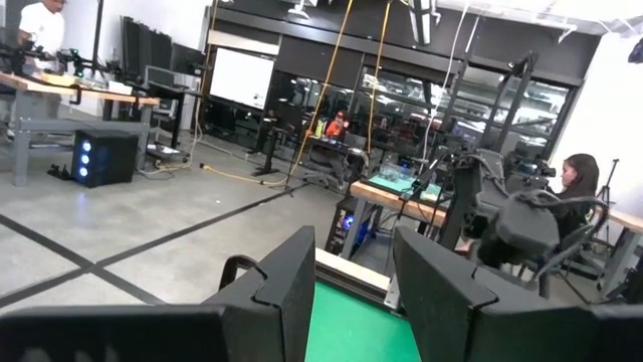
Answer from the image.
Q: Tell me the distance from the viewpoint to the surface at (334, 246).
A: 9.0 feet
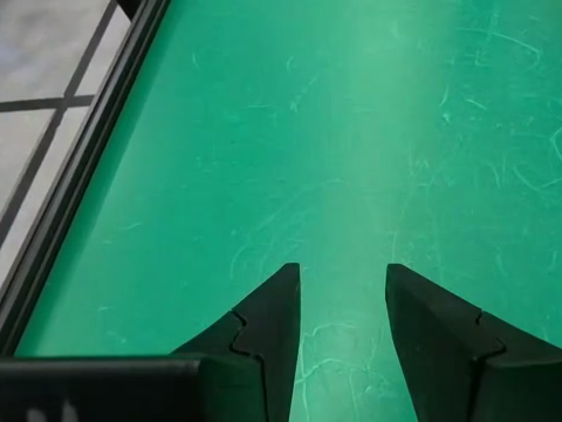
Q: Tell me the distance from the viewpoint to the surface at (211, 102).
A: 1.2 feet
